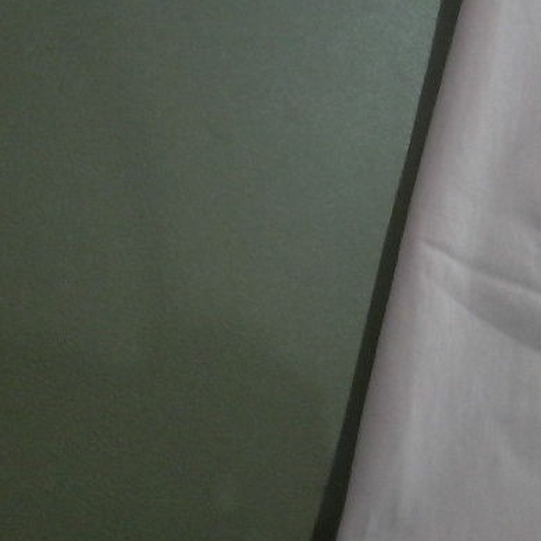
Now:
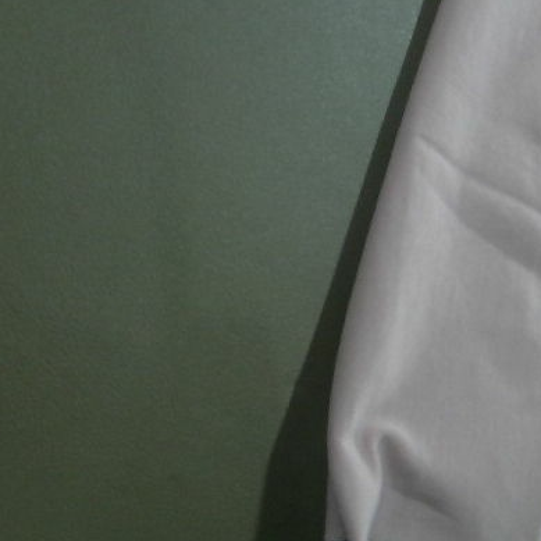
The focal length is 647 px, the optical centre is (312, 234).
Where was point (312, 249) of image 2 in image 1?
[329, 361]
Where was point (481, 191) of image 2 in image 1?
[488, 283]
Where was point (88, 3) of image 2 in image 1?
[100, 151]
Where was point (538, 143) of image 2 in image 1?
[539, 230]
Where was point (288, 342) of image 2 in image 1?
[313, 456]
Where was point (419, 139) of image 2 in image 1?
[423, 243]
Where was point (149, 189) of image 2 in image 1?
[170, 324]
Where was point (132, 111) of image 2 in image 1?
[149, 250]
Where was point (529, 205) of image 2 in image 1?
[534, 291]
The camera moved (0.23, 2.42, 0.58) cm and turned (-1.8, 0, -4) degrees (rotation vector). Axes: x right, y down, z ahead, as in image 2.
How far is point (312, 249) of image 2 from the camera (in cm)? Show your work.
Match in image 1: (329, 361)
Lens distortion: small
Without the rotation = (329, 361) rotated by (1.8, 0, 4) degrees = (321, 341)
Disparity in y = 341 - 249 = 92 px
Pixels from centre = 341 - 234 = 107 px
Depth = (focal length * move down - pixels from centre * move ahead) / disparity = (647 * 2.42 - 107 * 0.58) / 92 = (1565.74 - 62.06) / 92 = 1503.68 / 92 = 16.3 cm
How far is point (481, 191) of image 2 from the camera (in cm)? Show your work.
Match in image 1: (488, 283)
Lens distortion: small
Without the rotation = (488, 283) rotated by (1.8, 0, 4) degrees = (484, 275)
Disparity in y = 275 - 191 = 84 px
Pixels from centre = 275 - 234 = 41 px
Depth = (focal length * move down - pixels from centre * move ahead) / disparity = (647 * 2.42 - 41 * 0.58) / 84 = (1565.74 - 23.78) / 84 = 1541.96 / 84 = 18.4 cm
